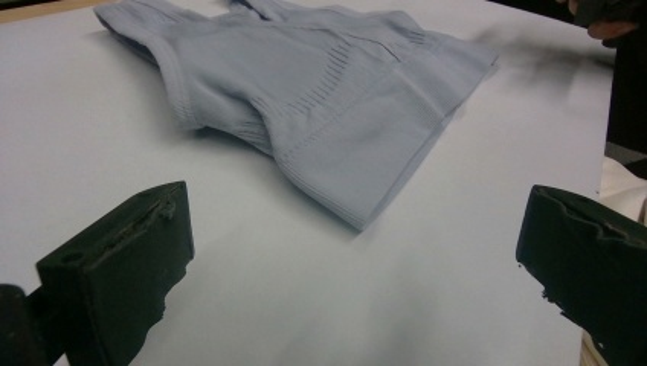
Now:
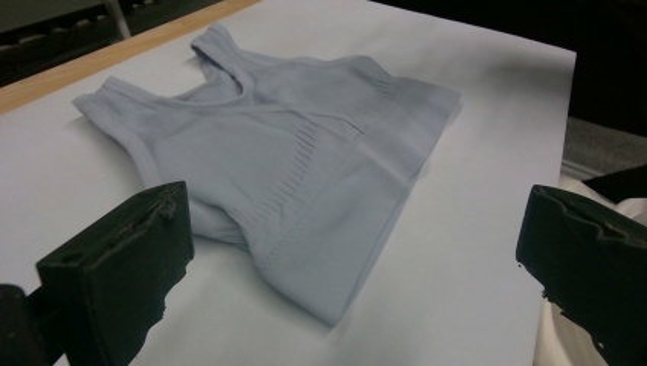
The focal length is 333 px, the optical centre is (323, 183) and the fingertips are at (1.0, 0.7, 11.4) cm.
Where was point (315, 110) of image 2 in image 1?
[350, 32]
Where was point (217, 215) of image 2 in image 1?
[238, 105]
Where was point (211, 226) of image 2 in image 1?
[230, 117]
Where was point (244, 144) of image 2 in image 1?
[273, 53]
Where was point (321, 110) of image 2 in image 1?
[356, 33]
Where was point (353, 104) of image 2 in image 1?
[387, 44]
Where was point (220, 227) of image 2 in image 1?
[240, 120]
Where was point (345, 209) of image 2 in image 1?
[377, 126]
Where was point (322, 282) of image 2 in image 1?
[348, 186]
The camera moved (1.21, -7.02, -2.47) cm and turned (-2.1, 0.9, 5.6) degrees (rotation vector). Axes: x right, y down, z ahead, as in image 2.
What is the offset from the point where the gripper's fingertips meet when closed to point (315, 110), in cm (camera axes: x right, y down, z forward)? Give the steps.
Same point in image 1: (350, 32)
Lens distortion: small
With the camera's turn undone = (350, 32) rotated by (2.1, -0.9, -5.6) degrees = (329, 15)
Parallax in y = 15 - 110 = -95 px
Pixels from centre = 15 - 183 = -168 px
Depth = (focal length * move down - pixels from centre * move ahead) / parallax = (333 * (-7.02) - (-168) * (-2.47)) / (-95) = (-2337.66 - 414.96) / (-95) = -2752.62 / (-95) = 29.0 cm
Right of the camera = (x - centre x) * depth / focal length = (315 - 323) * 29.0 / 333 = -0.7 cm
Down from the camera = (y - centre y) * depth / focal length = (110 - 183) * 29.0 / 333 = -6.4 cm
From the fingertips = (right, down, depth) - fingertips = (-0.7, -6.4, 29.0) - (1.0, 0.7, 11.4) = (-1.7, -7.1, 17.6) cm
Between the fingers? no
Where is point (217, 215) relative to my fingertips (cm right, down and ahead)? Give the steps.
Same point in image 1: (238, 105)
Lens distortion: small
With the camera's turn undone = (238, 105) rotated by (2.1, -0.9, -5.6) degrees = (224, 101)
Parallax in y = 101 - 215 = -114 px
Pixels from centre = 101 - 183 = -82 px
Depth = (focal length * move down - pixels from centre * move ahead) / parallax = (333 * (-7.02) - (-82) * (-2.47)) / (-114) = (-2337.66 - 202.54) / (-114) = -2540.2 / (-114) = 22.3 cm
Right of the camera = (x - centre x) * depth / focal length = (217 - 323) * 22.3 / 333 = -7.1 cm
Down from the camera = (y - centre y) * depth / focal length = (215 - 183) * 22.3 / 333 = 2.1 cm
From the fingertips = (right, down, depth) - fingertips = (-7.1, 2.1, 22.3) - (1.0, 0.7, 11.4) = (-8.1, 1.4, 10.9) cm
Between the fingers? no
